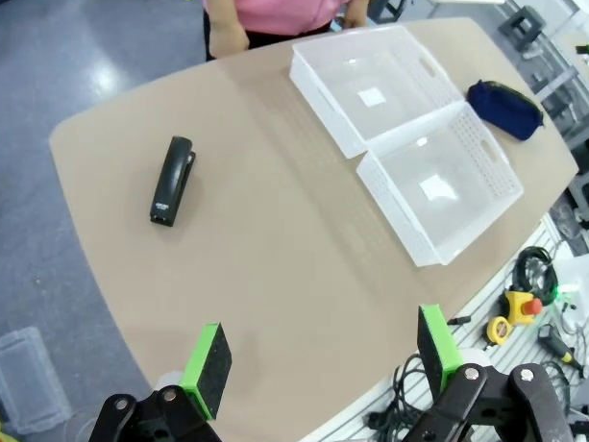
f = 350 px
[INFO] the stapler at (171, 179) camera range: 0.44 m.
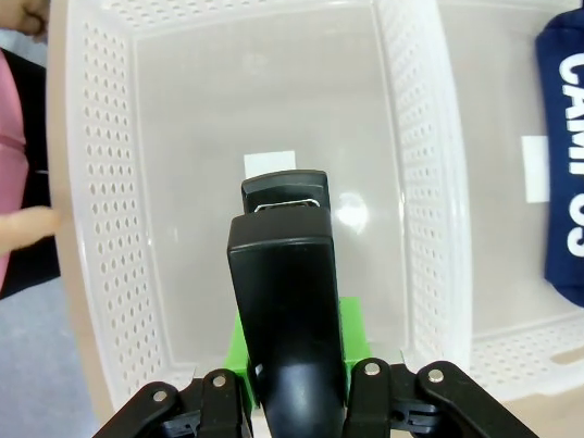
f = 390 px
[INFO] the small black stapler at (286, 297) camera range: 0.10 m.
